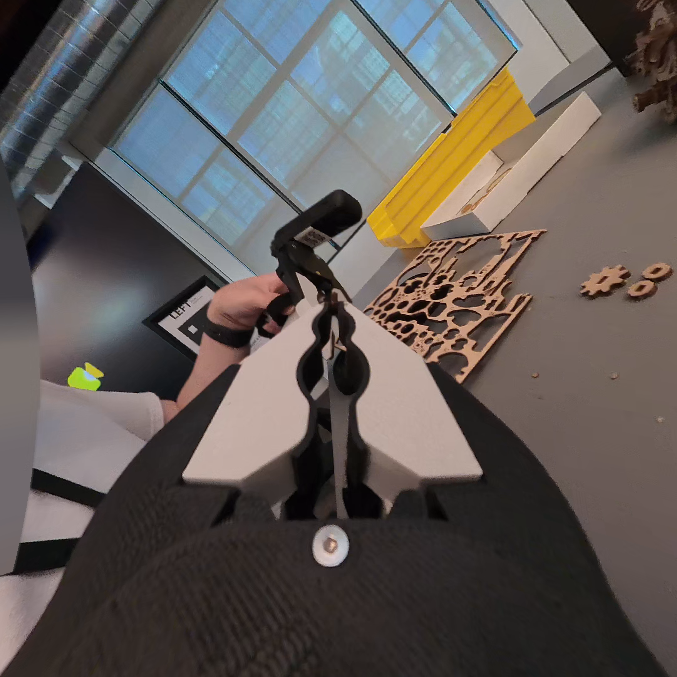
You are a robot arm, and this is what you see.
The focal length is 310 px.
pixel column 224, row 64 vs pixel column 161, row 279 farther: pixel column 224, row 64
deeper of pixel column 599, row 498 and pixel column 319, row 1: pixel column 319, row 1
measured depth of pixel column 195, row 49: 8.1 ft
straight-line distance pixel column 527, row 362 to pixel column 161, row 279: 5.2 ft
which farther pixel column 411, row 353 or pixel column 527, row 362: pixel column 527, row 362
